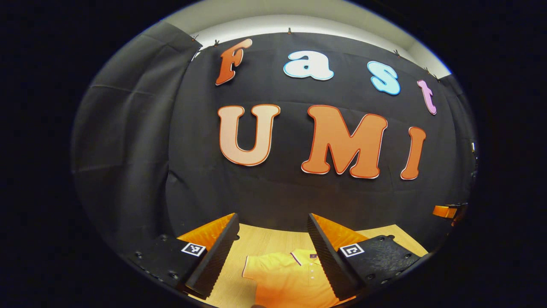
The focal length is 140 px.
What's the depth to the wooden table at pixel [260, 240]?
Around 21.9 in
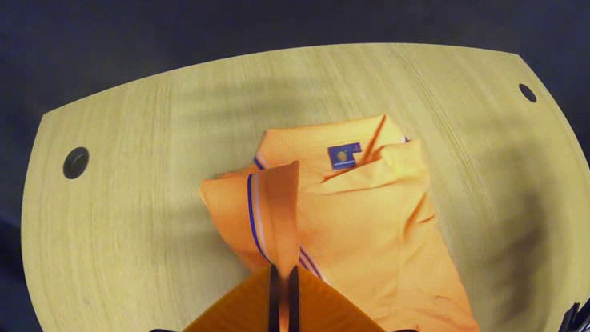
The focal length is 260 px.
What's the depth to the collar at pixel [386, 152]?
Around 11.3 in
